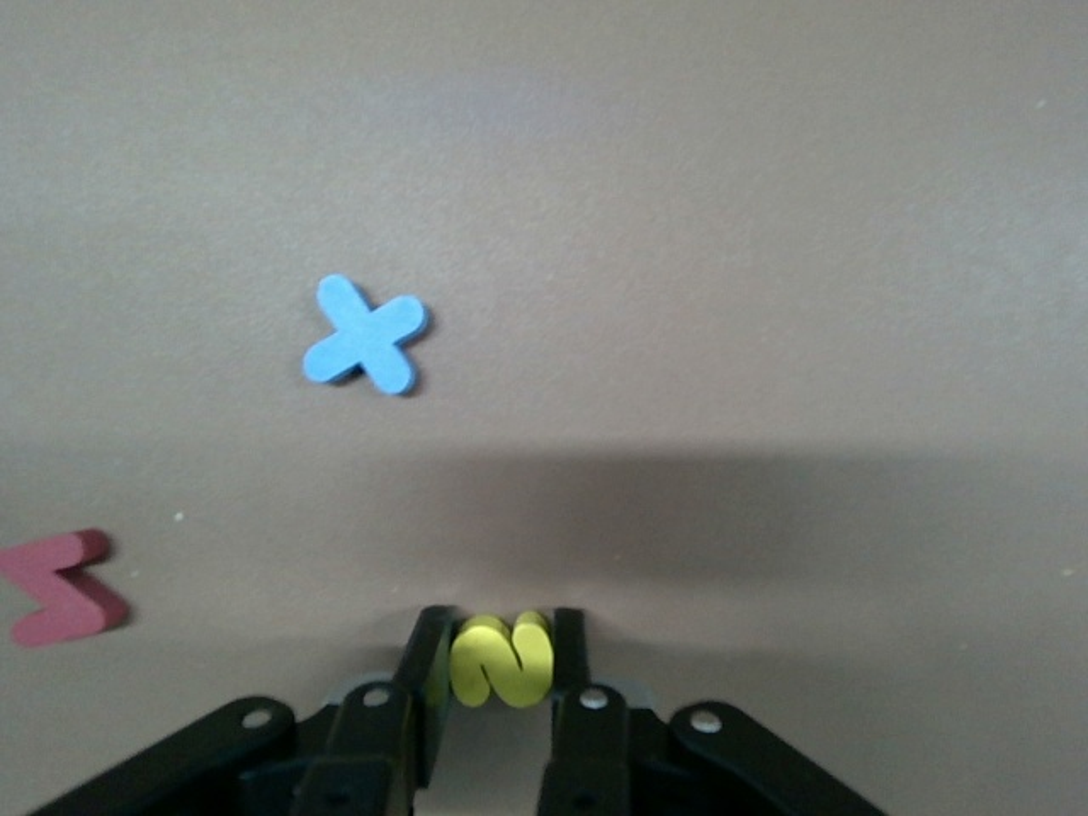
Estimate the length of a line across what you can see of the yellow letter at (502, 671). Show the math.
Physical span: about 1.7 cm
Edge pixels: (502, 623), (502, 699)
Apparent span = 699 - 623 = 76 px
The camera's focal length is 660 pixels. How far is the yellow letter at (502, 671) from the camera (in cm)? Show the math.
Distance = focal length * physical span / apparent span = 660 * 1.7 / 76 = 14.8 cm
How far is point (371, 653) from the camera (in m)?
0.160
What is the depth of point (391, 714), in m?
0.113
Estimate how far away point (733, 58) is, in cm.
15.3
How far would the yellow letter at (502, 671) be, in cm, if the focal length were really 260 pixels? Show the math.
Distance = focal length * physical span / apparent span = 260 * 1.7 / 76 = 5.8 cm
